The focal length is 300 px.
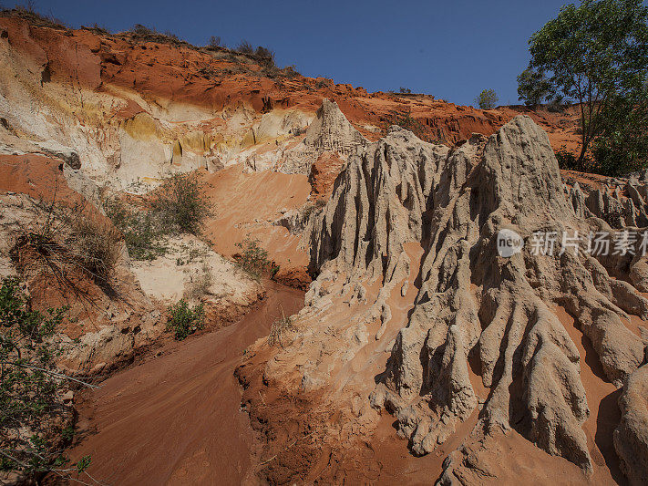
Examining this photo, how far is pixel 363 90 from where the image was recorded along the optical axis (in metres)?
36.4

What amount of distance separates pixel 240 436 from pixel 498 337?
158 inches

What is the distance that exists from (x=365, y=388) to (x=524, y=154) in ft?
16.4

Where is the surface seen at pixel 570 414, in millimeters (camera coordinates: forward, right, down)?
(2618, 2227, 1543)

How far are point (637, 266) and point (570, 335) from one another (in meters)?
1.91

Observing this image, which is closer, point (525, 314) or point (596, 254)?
point (525, 314)

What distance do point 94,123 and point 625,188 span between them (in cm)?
2434

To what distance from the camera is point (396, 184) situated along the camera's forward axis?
8.09m

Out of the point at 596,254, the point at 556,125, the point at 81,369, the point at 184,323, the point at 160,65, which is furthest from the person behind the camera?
the point at 556,125

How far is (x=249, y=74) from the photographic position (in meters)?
29.6

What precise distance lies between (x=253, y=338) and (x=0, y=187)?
6395 millimetres

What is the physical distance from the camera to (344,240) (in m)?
9.00

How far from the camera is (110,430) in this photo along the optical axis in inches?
201

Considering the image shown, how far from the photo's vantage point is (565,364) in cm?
287

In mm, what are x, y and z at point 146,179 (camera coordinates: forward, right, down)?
(19630, -11361, -4094)

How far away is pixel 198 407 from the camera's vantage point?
17.9ft

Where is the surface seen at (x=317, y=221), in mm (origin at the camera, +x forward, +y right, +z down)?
(12744, -252, -931)

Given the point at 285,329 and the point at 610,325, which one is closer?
the point at 610,325

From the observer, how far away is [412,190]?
7629mm

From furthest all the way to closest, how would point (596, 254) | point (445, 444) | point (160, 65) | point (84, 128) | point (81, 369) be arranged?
point (160, 65), point (84, 128), point (81, 369), point (596, 254), point (445, 444)

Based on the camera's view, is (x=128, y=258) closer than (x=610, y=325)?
No

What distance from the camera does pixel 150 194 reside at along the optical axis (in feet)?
57.8

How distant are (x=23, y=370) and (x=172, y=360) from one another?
9.93 ft
